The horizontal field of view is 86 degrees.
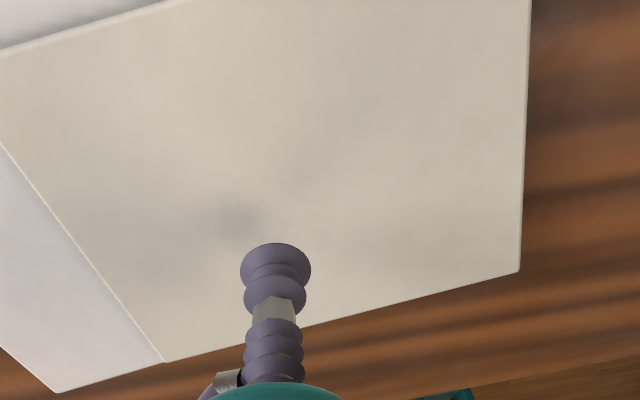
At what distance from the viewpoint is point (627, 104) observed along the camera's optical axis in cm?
16.6

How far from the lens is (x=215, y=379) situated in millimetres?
84

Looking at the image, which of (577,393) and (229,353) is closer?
(229,353)

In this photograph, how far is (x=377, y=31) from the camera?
120 mm

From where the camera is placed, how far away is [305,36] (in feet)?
0.388

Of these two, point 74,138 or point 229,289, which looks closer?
point 74,138

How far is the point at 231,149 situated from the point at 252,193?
0.021 meters

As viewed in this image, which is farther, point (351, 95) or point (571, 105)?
point (571, 105)

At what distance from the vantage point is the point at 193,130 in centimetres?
13.0

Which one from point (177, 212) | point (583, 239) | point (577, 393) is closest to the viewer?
point (177, 212)

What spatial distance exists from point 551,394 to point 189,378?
2407mm

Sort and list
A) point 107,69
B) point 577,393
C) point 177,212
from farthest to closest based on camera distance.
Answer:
1. point 577,393
2. point 177,212
3. point 107,69

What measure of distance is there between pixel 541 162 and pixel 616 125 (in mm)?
38

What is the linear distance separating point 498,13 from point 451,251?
0.340ft

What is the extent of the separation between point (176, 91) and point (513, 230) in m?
0.162

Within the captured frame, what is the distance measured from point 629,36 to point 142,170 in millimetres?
215

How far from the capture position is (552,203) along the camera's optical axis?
0.189 metres

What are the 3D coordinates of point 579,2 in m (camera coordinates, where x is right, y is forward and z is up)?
(0.107, 0.142, 0.082)

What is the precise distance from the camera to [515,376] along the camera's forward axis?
0.264 meters

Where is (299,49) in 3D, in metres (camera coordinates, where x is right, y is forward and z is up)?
(-0.007, 0.120, 0.053)

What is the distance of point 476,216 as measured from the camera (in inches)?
6.35

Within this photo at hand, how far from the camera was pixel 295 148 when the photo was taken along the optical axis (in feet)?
0.449

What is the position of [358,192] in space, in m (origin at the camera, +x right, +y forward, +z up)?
(0.017, 0.149, 0.003)
